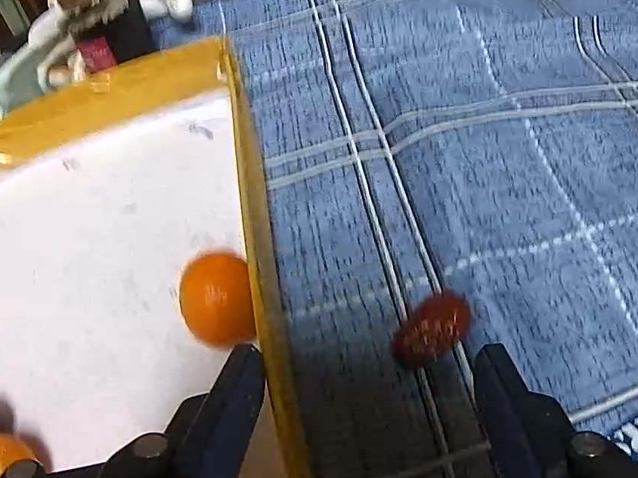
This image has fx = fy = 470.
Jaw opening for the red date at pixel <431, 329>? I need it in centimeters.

1.9 centimeters.

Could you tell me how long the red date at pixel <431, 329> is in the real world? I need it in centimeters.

3.2 centimeters.

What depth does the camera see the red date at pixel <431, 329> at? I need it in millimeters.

154 millimeters.

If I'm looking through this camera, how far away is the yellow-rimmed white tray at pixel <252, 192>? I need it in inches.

6.9 inches.

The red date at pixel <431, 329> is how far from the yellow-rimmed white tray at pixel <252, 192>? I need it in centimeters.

8.5 centimeters.

